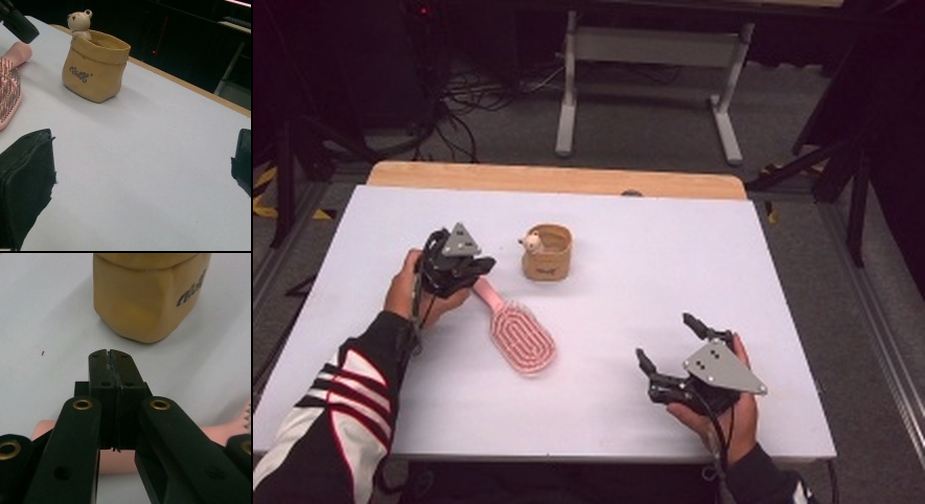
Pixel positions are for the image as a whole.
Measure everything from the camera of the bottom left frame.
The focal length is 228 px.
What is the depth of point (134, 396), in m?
0.081
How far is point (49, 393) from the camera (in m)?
0.165
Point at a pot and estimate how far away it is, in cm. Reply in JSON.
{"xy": [148, 295], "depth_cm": 13.2}
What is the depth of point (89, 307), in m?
0.198
